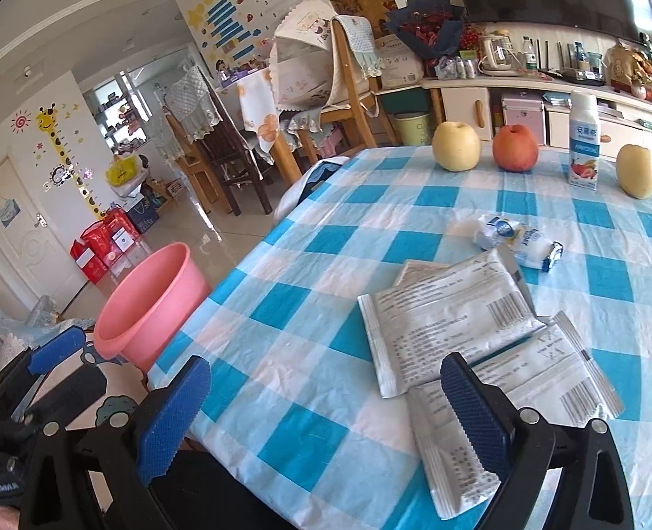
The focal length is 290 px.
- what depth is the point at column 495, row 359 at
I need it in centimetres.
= 16.4
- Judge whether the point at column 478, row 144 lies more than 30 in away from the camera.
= No
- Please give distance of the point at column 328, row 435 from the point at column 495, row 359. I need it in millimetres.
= 132
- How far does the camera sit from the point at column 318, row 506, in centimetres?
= 14.2
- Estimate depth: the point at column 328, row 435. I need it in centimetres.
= 18.3
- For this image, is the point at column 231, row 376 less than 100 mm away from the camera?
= No
